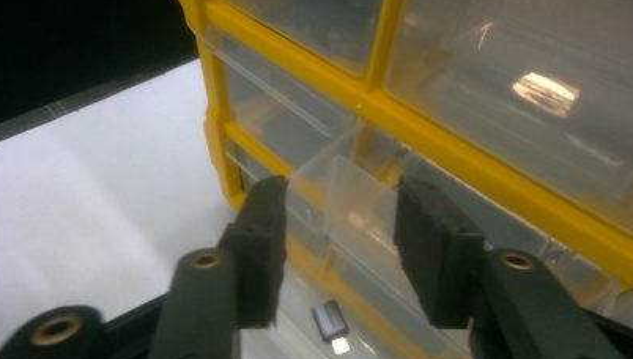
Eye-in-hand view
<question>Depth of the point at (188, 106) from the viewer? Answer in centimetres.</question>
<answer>45.7</answer>
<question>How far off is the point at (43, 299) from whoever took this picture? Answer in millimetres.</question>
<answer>288</answer>
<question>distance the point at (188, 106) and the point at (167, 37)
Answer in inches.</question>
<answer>6.0</answer>
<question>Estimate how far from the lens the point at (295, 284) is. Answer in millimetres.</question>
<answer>316</answer>
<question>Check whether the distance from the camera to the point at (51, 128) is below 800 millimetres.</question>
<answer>yes</answer>
